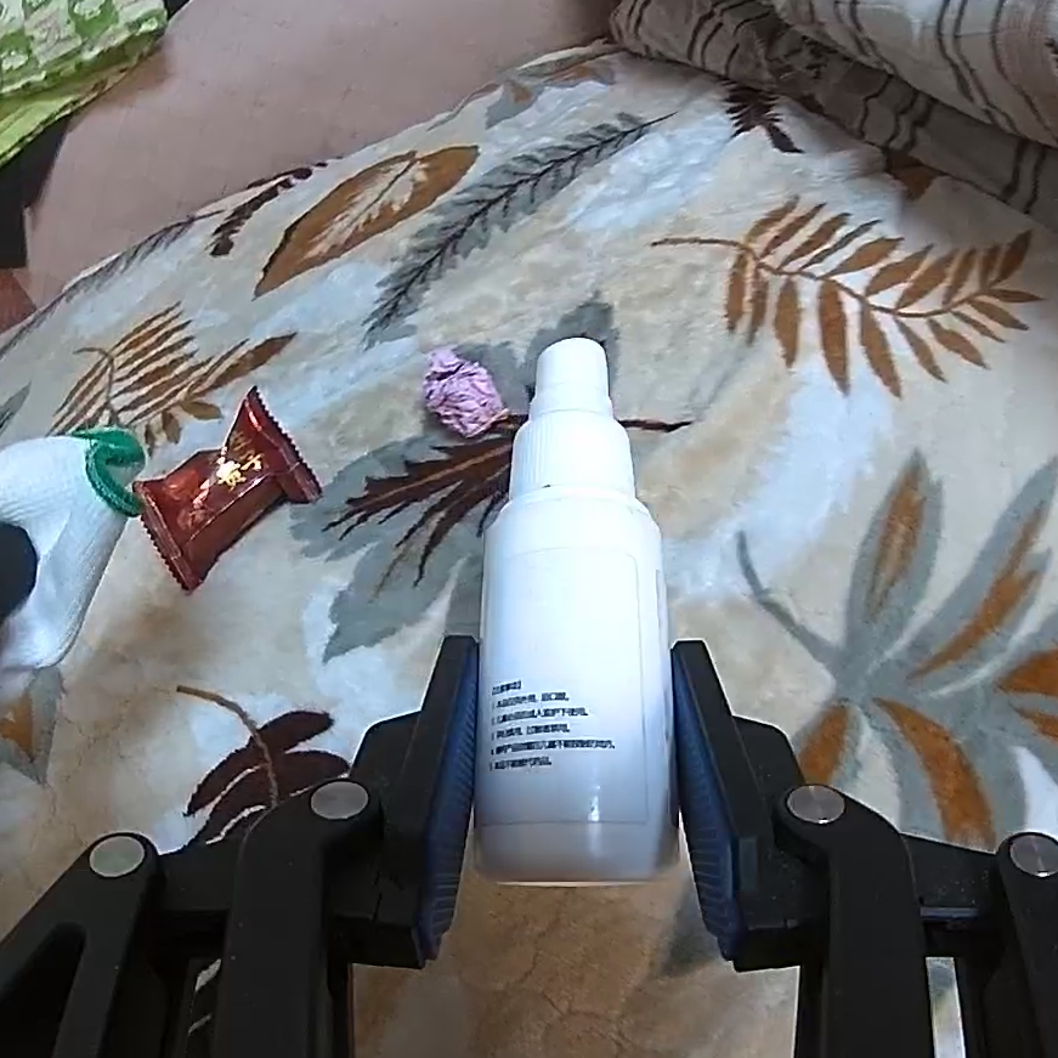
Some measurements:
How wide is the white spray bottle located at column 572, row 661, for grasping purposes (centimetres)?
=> 2.8 centimetres
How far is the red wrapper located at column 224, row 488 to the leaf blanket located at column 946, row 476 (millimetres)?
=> 258 millimetres
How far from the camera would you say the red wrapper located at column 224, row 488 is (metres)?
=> 0.263 metres
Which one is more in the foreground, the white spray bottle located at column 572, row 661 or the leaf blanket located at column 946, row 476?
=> The white spray bottle
